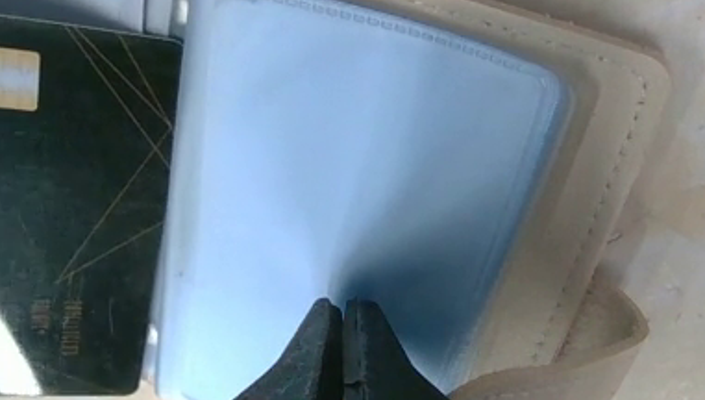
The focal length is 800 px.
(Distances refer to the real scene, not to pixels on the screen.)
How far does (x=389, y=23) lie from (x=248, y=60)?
0.025m

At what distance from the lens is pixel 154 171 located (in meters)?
0.144

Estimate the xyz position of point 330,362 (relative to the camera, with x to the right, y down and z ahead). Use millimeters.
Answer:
(-3, 23, 112)

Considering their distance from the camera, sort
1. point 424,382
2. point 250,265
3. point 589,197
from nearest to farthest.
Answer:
point 424,382 < point 589,197 < point 250,265

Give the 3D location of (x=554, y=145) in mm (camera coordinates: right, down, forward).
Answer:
(30, -8, 120)

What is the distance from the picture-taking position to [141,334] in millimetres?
161

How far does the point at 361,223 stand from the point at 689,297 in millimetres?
57

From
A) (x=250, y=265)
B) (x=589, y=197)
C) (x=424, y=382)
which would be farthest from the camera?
(x=250, y=265)

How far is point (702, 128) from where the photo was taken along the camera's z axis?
12.0cm

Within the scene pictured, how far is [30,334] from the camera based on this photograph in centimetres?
15.5

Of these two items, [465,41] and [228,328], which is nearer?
[465,41]

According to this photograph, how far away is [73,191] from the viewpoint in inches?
5.69

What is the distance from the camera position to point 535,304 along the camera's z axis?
0.446 feet

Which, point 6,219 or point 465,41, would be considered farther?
point 6,219

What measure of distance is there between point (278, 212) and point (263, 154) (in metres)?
0.011

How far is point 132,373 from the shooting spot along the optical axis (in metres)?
0.164

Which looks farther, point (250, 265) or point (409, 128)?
point (250, 265)

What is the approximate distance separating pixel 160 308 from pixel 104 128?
0.130 ft

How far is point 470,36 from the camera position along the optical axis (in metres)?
0.120

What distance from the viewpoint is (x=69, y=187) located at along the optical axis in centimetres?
14.4

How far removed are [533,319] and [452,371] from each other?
18 millimetres

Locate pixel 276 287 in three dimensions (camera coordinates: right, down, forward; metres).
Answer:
(-0.014, 0.016, 0.150)

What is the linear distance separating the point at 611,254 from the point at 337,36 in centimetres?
5.8
